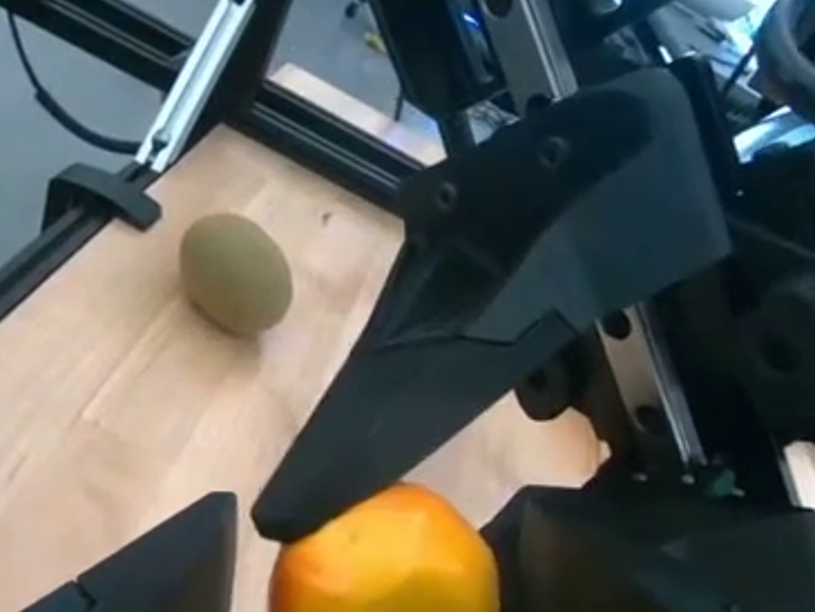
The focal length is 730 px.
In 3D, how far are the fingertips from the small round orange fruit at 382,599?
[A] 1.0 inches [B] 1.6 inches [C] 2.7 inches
[A]
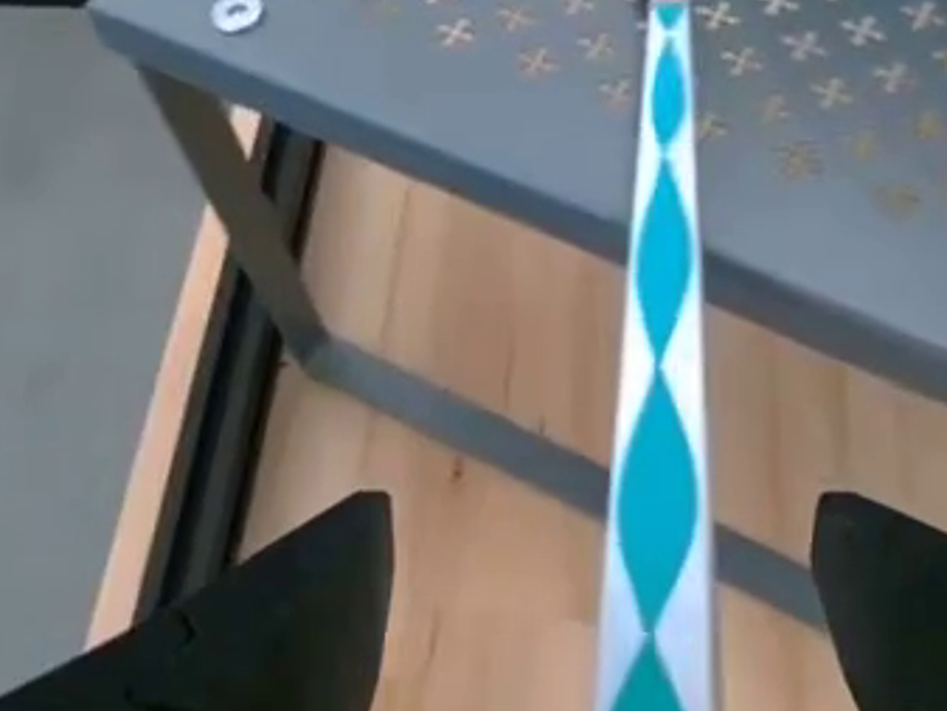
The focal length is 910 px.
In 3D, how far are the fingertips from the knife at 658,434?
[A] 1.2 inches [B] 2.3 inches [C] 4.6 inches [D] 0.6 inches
[D]
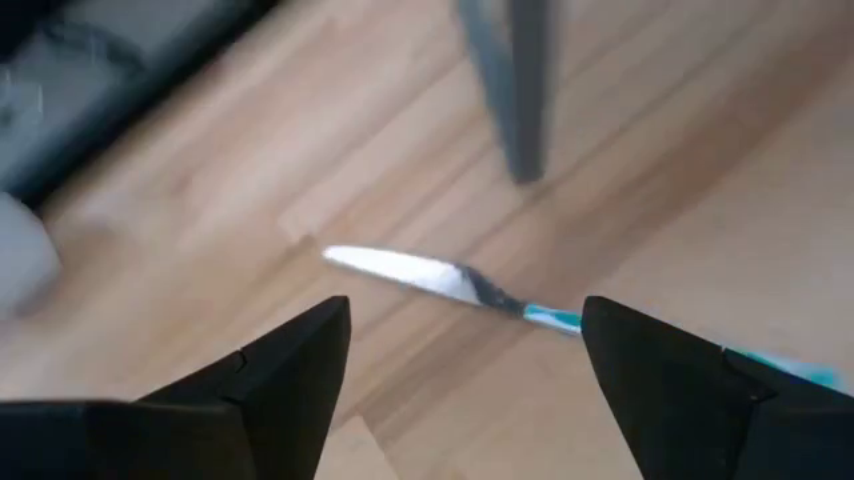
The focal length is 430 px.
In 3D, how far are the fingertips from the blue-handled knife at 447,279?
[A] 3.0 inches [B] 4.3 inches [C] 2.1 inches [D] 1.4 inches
[B]
